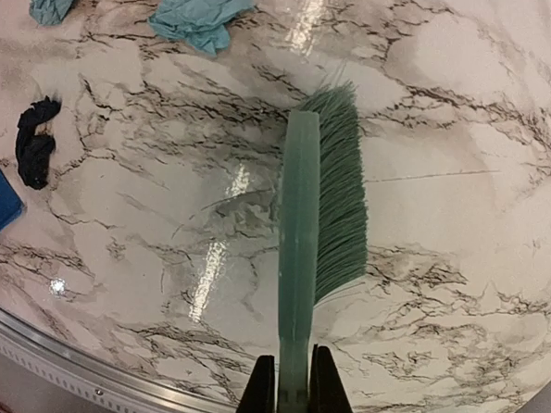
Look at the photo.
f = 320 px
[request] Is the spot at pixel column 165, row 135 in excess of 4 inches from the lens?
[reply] yes
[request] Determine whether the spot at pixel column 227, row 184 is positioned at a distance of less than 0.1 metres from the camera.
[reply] no
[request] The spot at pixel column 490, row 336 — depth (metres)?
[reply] about 0.231 metres
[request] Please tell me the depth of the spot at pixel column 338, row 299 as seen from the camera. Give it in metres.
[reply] about 0.210 metres
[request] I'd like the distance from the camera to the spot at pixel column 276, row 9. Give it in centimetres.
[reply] about 13.8 centimetres
